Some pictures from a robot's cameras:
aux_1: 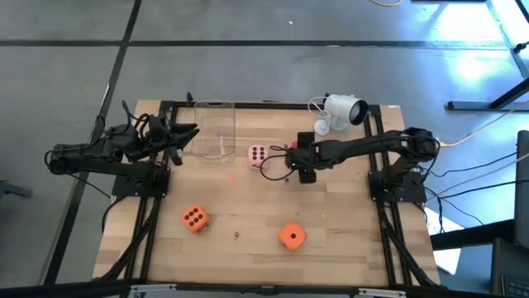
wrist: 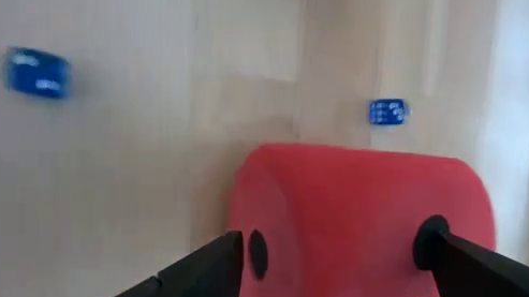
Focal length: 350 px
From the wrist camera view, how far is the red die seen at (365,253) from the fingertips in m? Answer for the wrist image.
I estimate 0.017 m.
